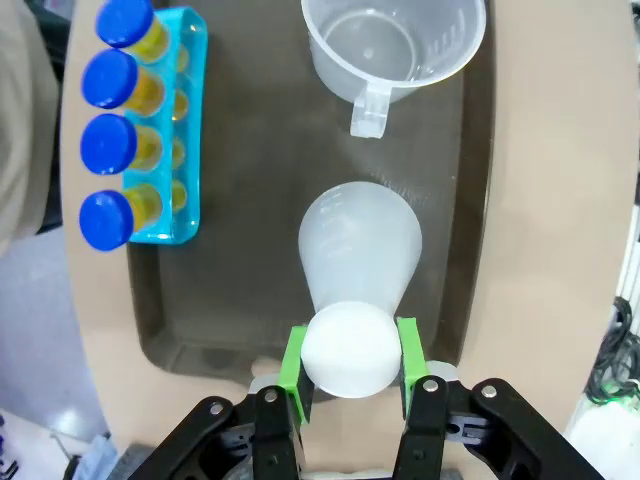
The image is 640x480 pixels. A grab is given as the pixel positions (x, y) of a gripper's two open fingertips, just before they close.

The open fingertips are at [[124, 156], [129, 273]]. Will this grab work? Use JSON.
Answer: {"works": false, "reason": "blocked"}

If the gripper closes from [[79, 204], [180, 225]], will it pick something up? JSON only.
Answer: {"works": true}

